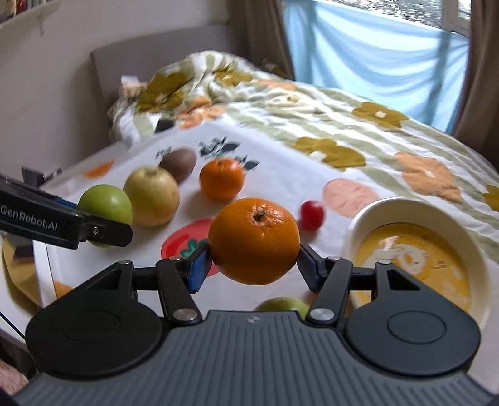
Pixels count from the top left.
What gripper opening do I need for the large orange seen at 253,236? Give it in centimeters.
5.1

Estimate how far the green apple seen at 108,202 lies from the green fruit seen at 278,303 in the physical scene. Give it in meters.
0.154

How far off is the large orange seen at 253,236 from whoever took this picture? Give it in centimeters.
11.8

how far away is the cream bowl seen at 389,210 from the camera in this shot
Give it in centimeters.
24.4

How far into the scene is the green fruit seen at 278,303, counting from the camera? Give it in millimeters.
157

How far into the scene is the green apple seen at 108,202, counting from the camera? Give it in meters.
0.162

